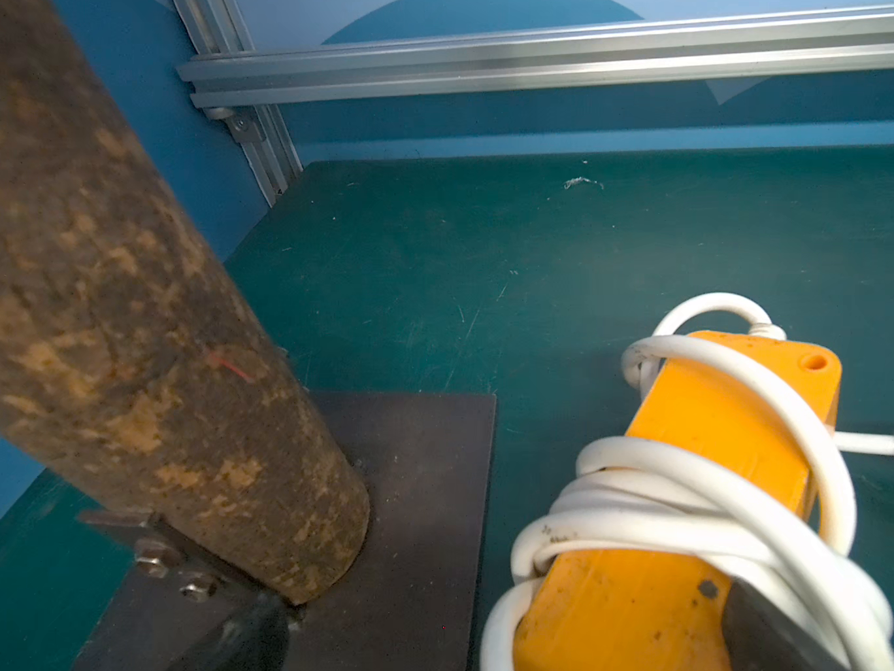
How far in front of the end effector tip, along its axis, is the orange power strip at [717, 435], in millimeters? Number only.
26

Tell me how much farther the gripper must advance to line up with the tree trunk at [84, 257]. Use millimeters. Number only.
11

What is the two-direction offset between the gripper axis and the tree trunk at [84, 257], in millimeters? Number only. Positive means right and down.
[-71, -66]

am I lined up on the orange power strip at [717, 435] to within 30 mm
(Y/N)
N

